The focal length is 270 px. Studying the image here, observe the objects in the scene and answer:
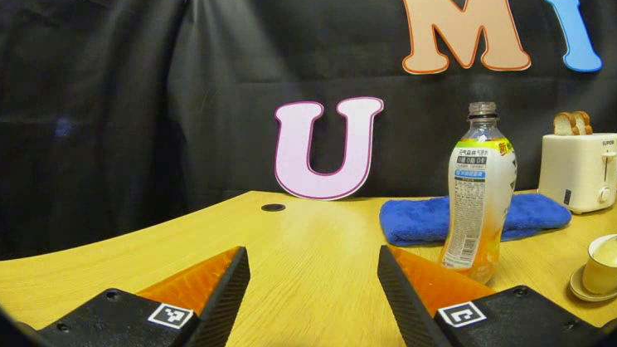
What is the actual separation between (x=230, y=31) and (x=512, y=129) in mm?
932

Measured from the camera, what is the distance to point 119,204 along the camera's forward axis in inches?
23.38

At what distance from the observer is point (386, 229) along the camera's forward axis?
41.6 cm

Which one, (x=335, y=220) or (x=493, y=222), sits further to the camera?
(x=335, y=220)

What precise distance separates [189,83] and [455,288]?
81.7 centimetres

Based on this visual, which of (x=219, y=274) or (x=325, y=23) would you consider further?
(x=325, y=23)

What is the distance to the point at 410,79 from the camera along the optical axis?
0.628m

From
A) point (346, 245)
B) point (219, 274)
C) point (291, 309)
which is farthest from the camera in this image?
point (346, 245)

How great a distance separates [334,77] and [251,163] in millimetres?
377

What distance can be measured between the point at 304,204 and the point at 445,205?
336 millimetres

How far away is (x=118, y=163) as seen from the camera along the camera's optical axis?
23.10 inches

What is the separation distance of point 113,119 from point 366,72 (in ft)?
2.356

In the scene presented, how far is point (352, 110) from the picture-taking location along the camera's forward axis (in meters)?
0.704

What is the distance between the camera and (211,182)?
75.9cm

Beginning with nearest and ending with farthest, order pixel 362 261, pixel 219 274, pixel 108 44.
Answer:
pixel 219 274 → pixel 362 261 → pixel 108 44

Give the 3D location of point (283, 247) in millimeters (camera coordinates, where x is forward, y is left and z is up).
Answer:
(399, 39, -132)

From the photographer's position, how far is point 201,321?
7.5 cm

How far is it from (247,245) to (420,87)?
594 millimetres

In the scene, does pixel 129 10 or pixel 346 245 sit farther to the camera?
pixel 129 10

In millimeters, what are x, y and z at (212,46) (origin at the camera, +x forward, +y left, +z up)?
(716, 314, 444)

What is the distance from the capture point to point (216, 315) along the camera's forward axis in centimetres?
8.5

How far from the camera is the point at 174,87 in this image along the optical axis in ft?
2.268

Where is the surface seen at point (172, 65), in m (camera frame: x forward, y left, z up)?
(0.688, 0.435, 0.362)
